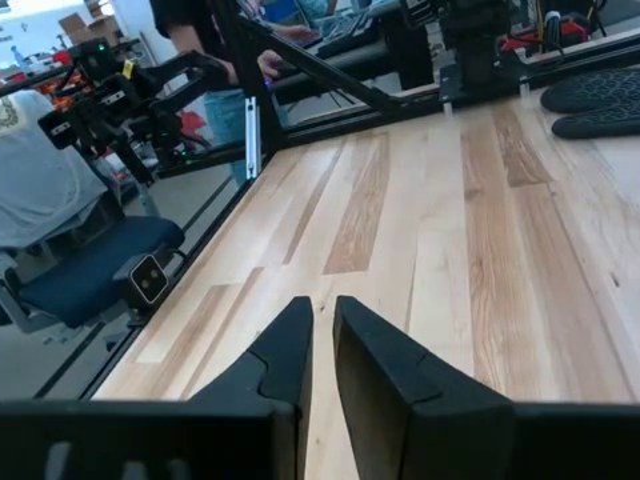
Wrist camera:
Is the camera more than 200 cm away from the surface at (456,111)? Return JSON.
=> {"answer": false}
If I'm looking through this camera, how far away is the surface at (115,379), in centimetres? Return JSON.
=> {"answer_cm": 40.5}
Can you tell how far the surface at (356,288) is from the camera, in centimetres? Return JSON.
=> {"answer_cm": 40.6}
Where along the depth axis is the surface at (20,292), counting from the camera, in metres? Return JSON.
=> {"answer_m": 1.351}
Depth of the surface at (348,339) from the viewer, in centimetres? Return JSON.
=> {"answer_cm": 9.2}
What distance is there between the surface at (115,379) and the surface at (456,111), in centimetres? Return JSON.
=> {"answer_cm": 58.3}
